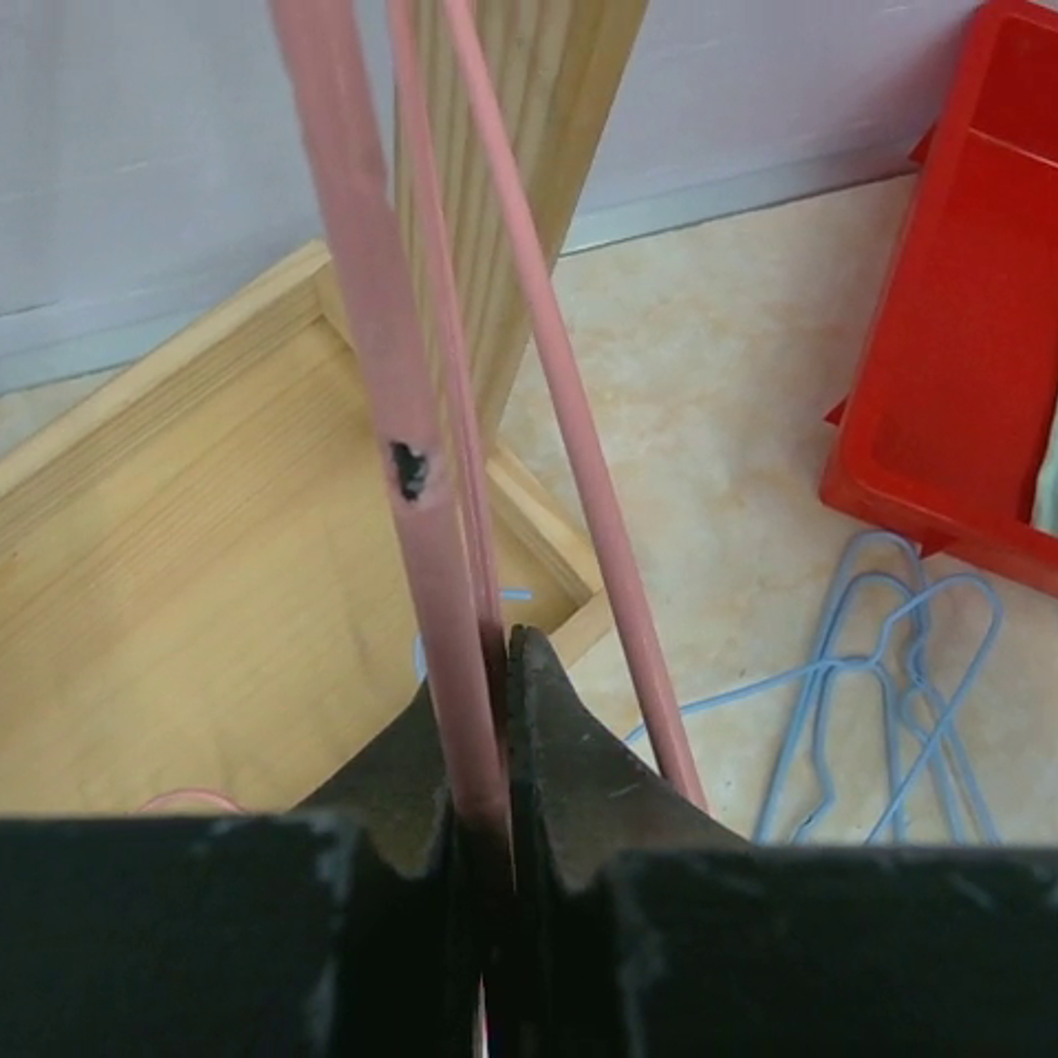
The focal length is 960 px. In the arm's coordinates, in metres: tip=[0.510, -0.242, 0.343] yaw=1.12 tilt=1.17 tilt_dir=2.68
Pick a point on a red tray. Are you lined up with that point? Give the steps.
Red tray: pixel (937, 452)
Spot straight below the gripper: (483, 770)
Gap right in the image ≈ 0.240 m
Gap up in the image ≈ 0.165 m
Image right, in the arm's axes = (cos(yaw), sin(yaw)) = (cos(1.12), sin(1.12)) = (0.436, 0.900)
Image up, in the arm's axes = (-sin(yaw), cos(yaw)) = (-0.900, 0.436)
Move = gap right × image right + gap up × image up = 0.240 × (0.436, 0.900) + 0.165 × (-0.900, 0.436) = (-0.044, 0.288) m
Goal = tip + move = (0.510, -0.242) + (-0.044, 0.288) = (0.466, 0.046) m
Length of the move = √((-0.044)² + 0.288²) = 0.291 m
Lined up (within 0.02 m)? 0.291 ≥ 0.02, so no
